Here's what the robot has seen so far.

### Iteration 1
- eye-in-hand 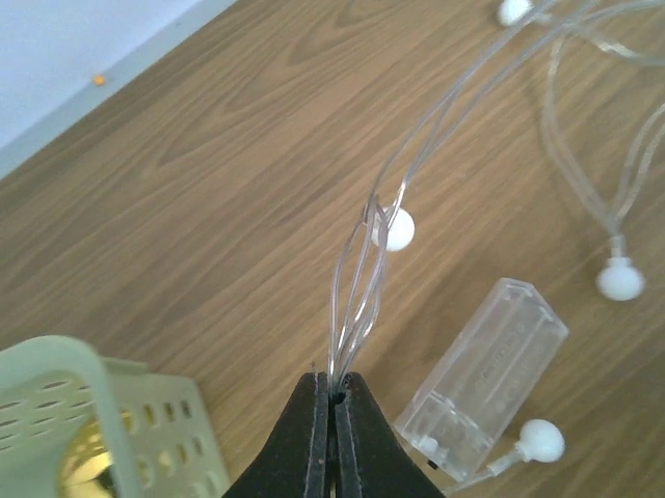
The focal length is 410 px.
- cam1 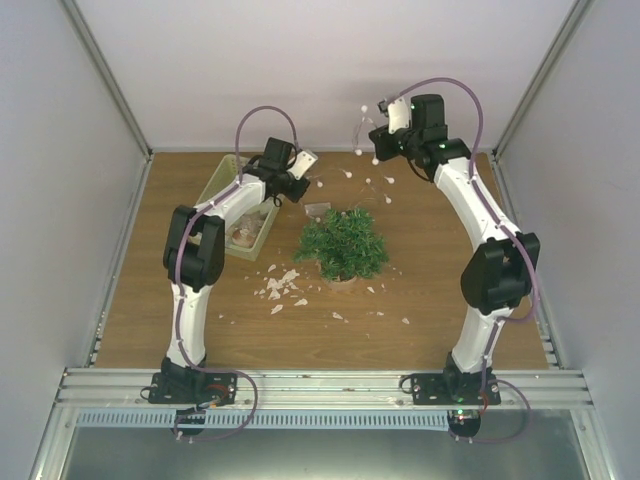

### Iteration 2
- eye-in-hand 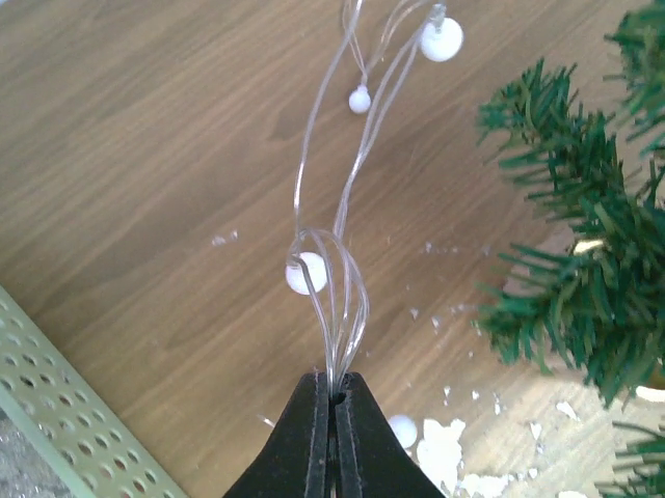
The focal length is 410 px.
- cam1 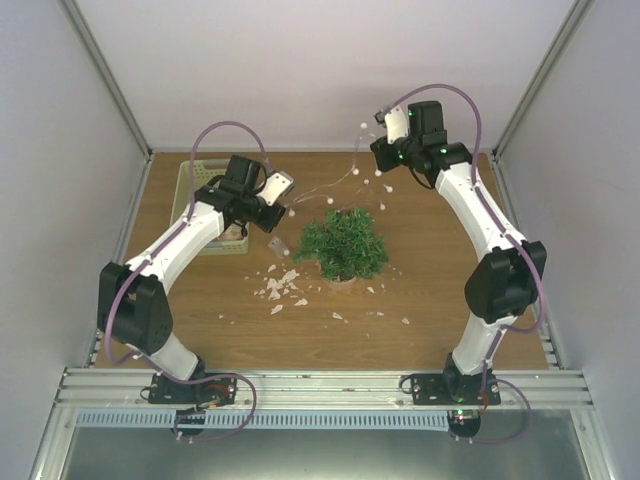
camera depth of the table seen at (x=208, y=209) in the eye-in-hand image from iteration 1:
0.21 m
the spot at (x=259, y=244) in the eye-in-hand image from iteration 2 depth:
0.27 m
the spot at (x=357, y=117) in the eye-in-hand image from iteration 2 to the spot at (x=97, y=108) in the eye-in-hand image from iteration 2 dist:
0.19 m
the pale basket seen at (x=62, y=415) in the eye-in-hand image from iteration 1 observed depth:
0.15 m
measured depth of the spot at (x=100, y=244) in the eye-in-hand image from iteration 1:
0.21 m
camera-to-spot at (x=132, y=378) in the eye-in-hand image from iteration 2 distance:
0.25 m
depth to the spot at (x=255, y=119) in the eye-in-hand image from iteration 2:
0.29 m
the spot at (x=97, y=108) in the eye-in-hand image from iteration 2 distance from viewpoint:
0.29 m
